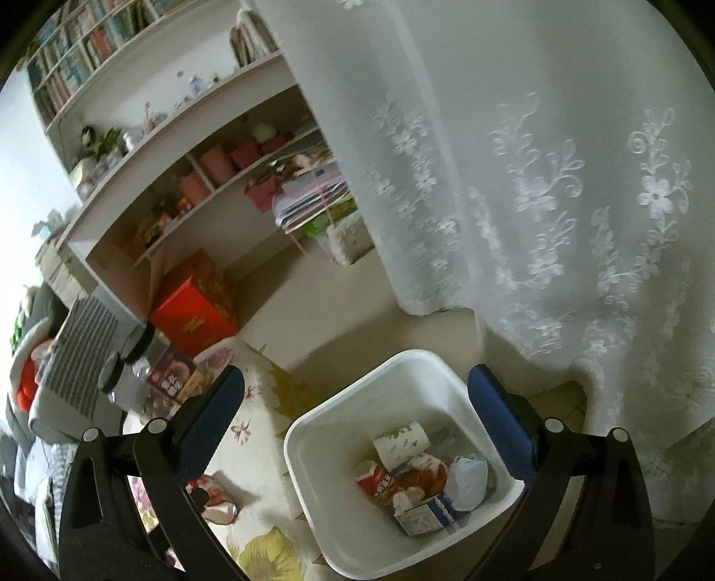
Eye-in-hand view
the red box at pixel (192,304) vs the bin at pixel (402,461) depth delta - 48 cm
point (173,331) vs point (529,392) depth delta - 46 cm
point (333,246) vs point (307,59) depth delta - 64 cm
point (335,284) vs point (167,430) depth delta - 86 cm
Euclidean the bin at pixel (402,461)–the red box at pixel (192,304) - 85 cm
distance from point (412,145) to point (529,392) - 46 cm
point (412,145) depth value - 36 cm
